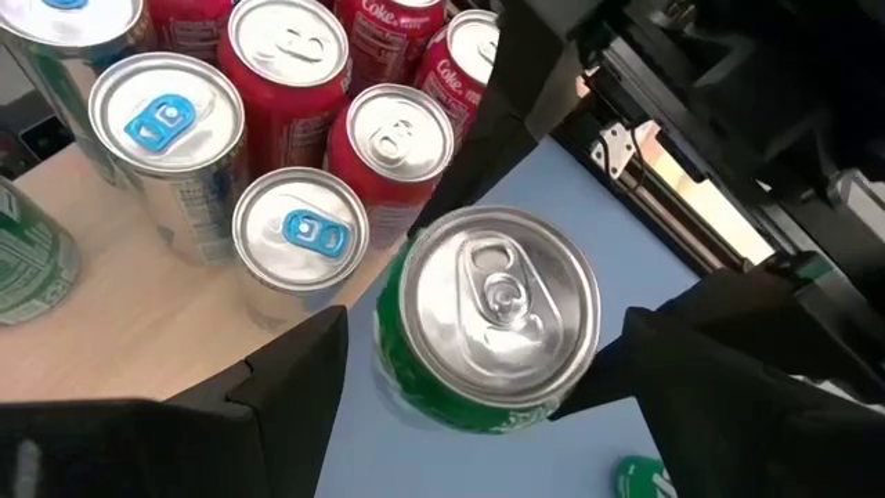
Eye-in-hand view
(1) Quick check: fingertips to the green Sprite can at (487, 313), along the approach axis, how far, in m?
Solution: 0.007 m
